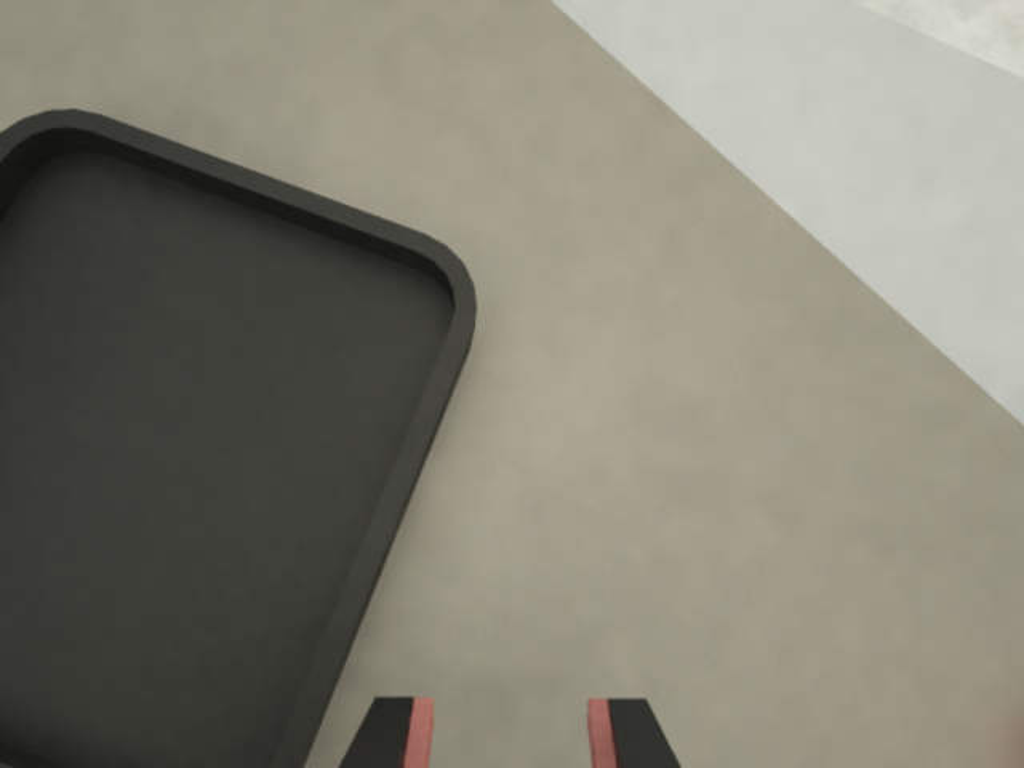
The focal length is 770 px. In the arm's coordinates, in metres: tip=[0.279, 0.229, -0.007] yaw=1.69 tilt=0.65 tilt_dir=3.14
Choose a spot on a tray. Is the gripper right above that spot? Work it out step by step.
Tray: at (199, 444)
Going straight down, the gripper lands at: (481, 667)
Error right in the image ≈ -0.064 m
Error up in the image ≈ 0.047 m
Image right, in the arm's axes = (cos(yaw), sin(yaw)) = (cos(1.69), sin(1.69)) = (-0.119, 0.993)
Image up, in the arm's axes = (-sin(yaw), cos(yaw)) = (-0.993, -0.119)
Move = error right × image right + error up × image up = -0.064 × (-0.119, 0.993) + 0.047 × (-0.993, -0.119) = (-0.039, -0.069) m
Goal = tip + move = (0.279, 0.229) + (-0.039, -0.069) = (0.240, 0.160) m
Length of the move = √((-0.039)² + (-0.069)²) = 0.079 m
Lined up (within 0.02 m)? 0.079 ≥ 0.02, so no
